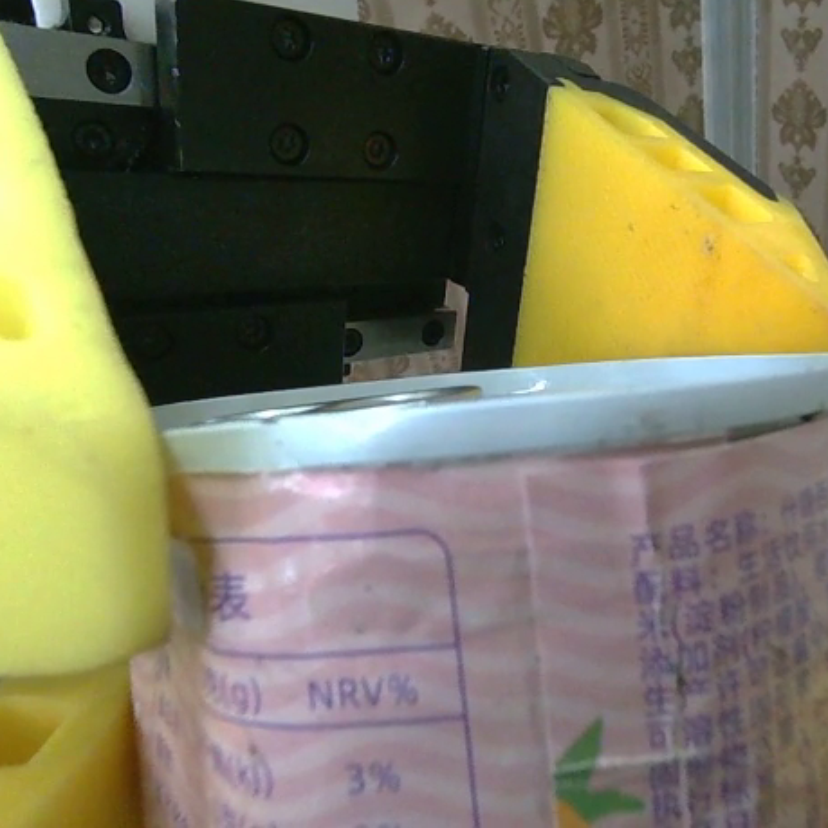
Prompt: Estimate the camera's range to the pink-labelled can at column 520, row 598. Measure in mm.
Response: ~44 mm

Prompt: Along the gripper's own up/down axis, how far is the pink-labelled can at column 520, row 598 from the gripper's pointing line, in mm?
Response: 41 mm up

